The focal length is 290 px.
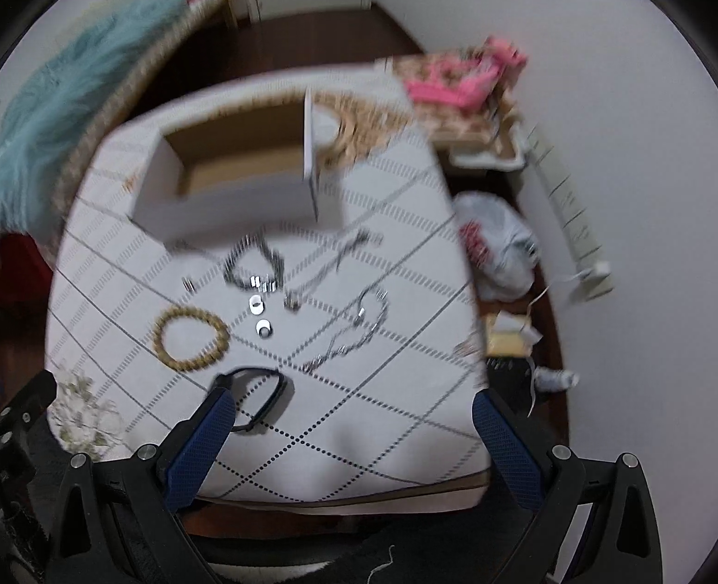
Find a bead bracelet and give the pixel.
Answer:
(191, 337)

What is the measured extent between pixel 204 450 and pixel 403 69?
99.8 cm

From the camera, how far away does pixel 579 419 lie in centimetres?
51.0

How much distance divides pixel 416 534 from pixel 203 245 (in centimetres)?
36.7

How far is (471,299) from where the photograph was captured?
256 millimetres

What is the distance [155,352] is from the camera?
23.0 centimetres

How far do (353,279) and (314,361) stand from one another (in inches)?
3.15

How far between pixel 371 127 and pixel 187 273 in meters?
0.274

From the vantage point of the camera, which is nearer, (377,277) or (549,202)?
(377,277)

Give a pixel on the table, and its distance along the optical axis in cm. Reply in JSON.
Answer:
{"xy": [355, 462], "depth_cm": 21.0}

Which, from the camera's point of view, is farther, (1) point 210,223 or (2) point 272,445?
(1) point 210,223

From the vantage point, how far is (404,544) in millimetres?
190

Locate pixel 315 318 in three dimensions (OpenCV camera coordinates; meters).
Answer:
(-0.038, 0.023, 0.246)

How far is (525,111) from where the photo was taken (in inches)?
22.12

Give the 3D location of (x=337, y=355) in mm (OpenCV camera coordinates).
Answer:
(-18, 54, 238)

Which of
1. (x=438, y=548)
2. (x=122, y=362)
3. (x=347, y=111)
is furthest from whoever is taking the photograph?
(x=347, y=111)

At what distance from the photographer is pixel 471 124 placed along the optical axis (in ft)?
2.080

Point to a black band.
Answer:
[263, 402]

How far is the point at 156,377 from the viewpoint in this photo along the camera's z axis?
223 millimetres

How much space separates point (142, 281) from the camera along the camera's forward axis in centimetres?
25.2
